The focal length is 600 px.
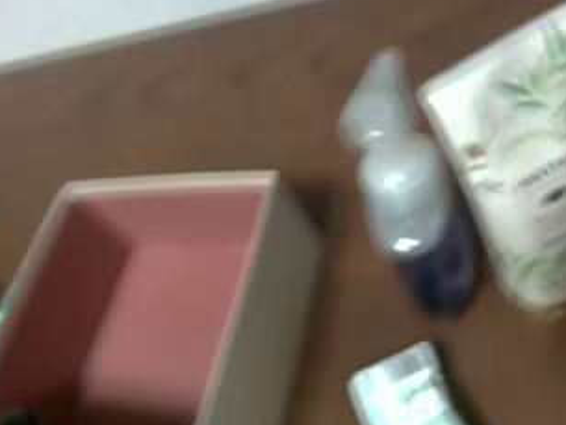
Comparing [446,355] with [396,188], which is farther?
[446,355]

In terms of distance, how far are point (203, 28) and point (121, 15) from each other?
109 millimetres

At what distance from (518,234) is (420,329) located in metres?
0.13

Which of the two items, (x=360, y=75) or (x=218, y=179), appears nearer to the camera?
(x=218, y=179)

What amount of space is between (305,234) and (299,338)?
74 millimetres

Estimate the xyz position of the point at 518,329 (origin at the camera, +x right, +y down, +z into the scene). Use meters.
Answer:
(0.147, 0.073, 0.360)

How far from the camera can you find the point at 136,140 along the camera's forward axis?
0.63 metres

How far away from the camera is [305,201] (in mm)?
493

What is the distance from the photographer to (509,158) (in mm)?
246

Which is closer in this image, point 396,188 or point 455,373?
point 396,188

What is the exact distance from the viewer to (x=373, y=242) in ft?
1.45

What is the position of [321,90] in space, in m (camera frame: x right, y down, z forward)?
(0.037, -0.112, 0.556)

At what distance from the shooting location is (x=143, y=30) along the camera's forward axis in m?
0.74

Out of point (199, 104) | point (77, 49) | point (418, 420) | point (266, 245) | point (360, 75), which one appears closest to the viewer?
point (418, 420)

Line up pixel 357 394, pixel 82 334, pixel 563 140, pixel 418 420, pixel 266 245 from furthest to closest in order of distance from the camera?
pixel 82 334 → pixel 266 245 → pixel 357 394 → pixel 418 420 → pixel 563 140

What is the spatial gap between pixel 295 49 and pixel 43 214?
303 millimetres

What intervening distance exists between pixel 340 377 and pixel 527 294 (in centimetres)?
13.5

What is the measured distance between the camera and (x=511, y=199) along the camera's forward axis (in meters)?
0.26

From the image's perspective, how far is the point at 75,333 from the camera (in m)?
0.49

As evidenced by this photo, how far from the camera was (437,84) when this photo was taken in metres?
0.22

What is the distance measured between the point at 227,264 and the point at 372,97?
23.7cm

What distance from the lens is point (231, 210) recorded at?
0.44 metres

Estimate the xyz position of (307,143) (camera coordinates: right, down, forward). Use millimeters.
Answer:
(23, -59, 527)
